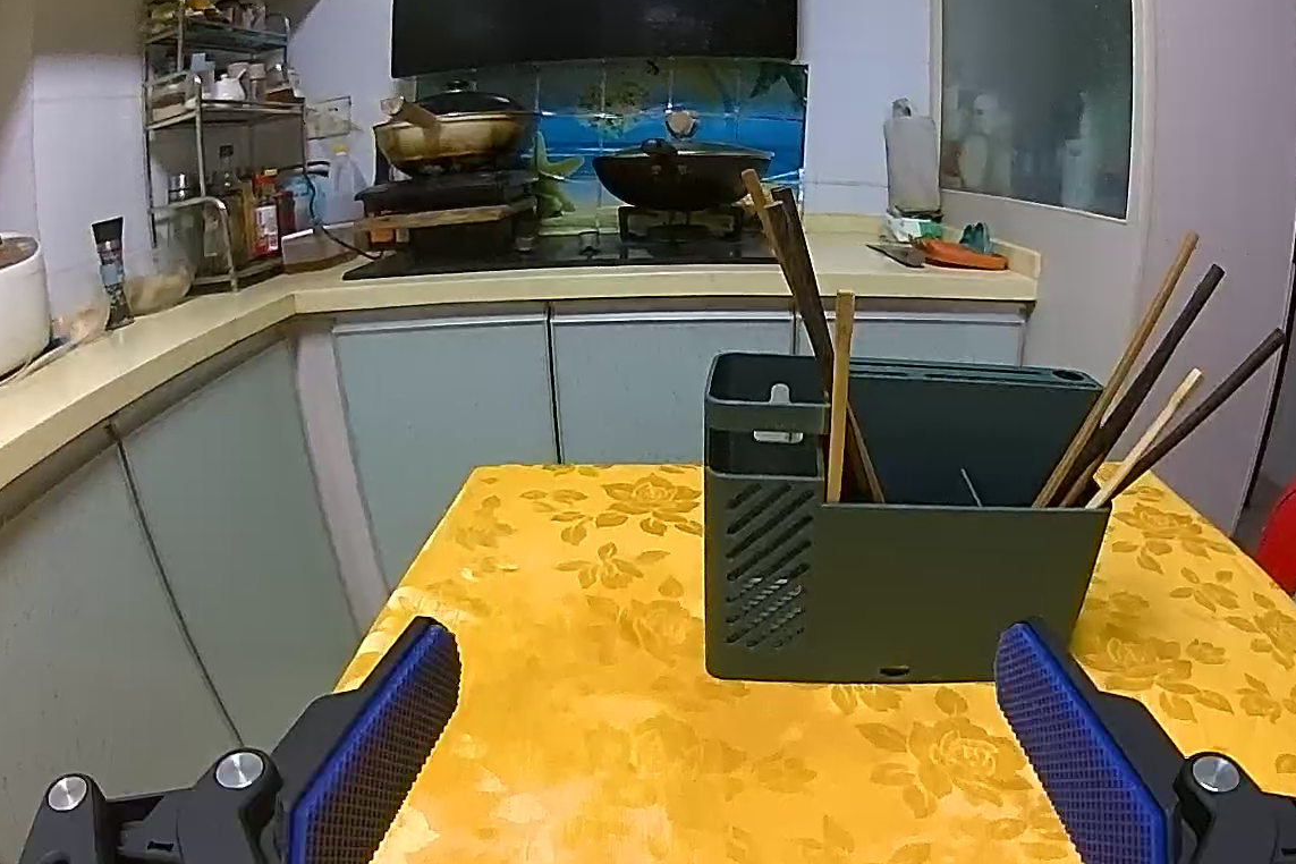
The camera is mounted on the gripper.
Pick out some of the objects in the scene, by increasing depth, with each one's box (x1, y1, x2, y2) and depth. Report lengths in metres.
- wooden chopstick: [743, 169, 886, 503]; 0.289 m
- wooden chopstick: [1059, 264, 1225, 507]; 0.327 m
- dark green utensil holder: [704, 354, 1109, 684]; 0.337 m
- black wok: [593, 139, 772, 213]; 1.076 m
- orange plate: [917, 239, 1009, 271]; 1.089 m
- black gas stove: [344, 207, 774, 280]; 1.258 m

